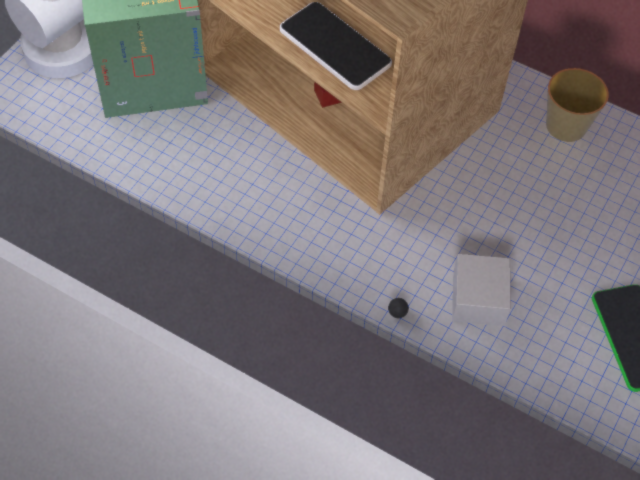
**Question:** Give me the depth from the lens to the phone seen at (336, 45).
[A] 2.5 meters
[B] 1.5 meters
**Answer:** B

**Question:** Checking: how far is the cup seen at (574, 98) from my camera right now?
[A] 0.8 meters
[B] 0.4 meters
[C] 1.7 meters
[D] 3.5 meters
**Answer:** C

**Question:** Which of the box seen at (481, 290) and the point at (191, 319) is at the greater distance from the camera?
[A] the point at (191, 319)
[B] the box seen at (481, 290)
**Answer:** A

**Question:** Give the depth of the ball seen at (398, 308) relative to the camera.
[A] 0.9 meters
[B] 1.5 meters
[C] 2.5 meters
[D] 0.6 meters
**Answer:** B

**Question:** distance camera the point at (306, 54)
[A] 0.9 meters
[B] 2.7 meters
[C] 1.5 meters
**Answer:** C

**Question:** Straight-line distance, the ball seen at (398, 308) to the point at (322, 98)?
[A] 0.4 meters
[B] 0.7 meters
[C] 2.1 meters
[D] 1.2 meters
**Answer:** A

